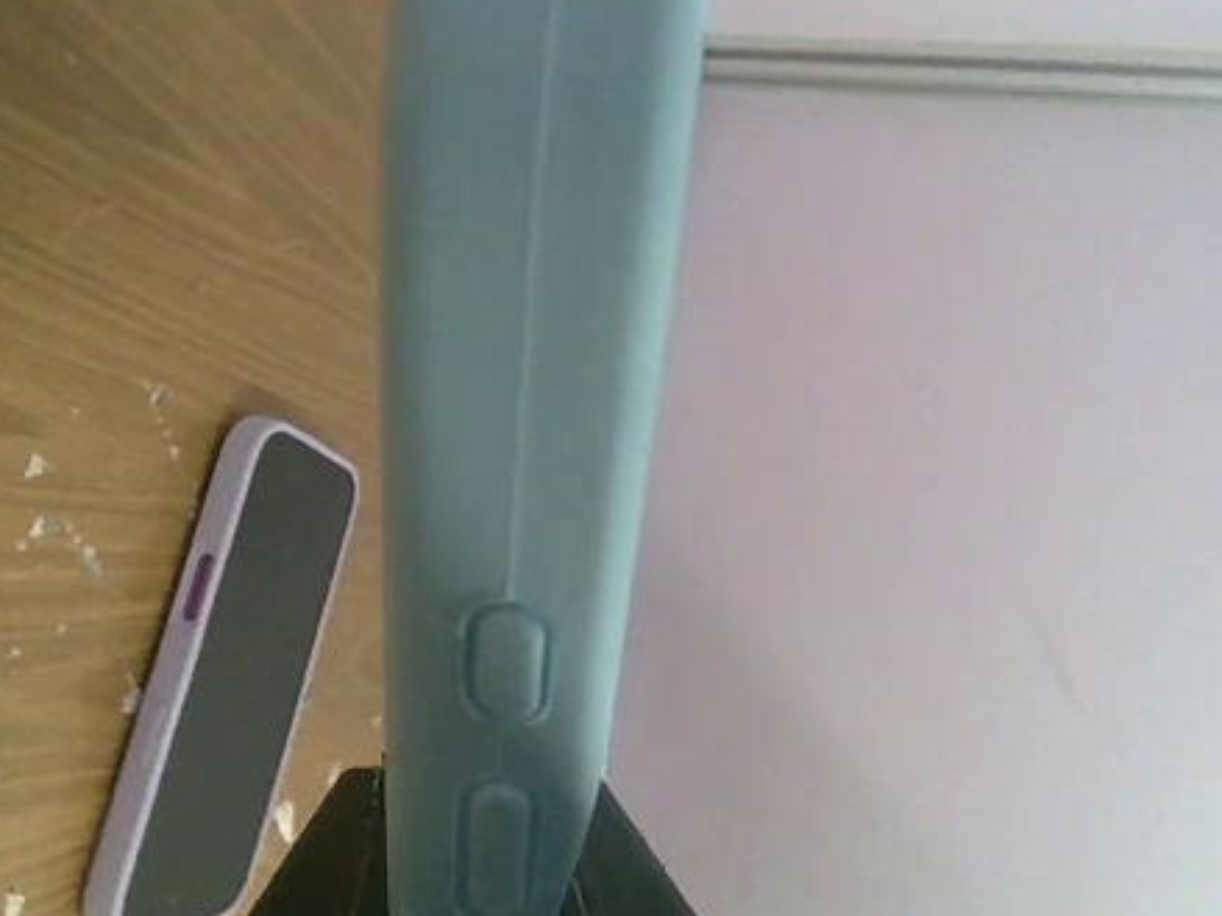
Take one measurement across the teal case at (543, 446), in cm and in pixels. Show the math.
Actual size ~ 1.2 cm
Opposite edges: (384, 430), (647, 458)
Size in pixels = sqrt((647 - 384)**2 + (458 - 430)**2) = 264 px
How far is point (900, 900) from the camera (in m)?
0.74
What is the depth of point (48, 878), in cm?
27.8
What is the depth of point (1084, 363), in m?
0.75
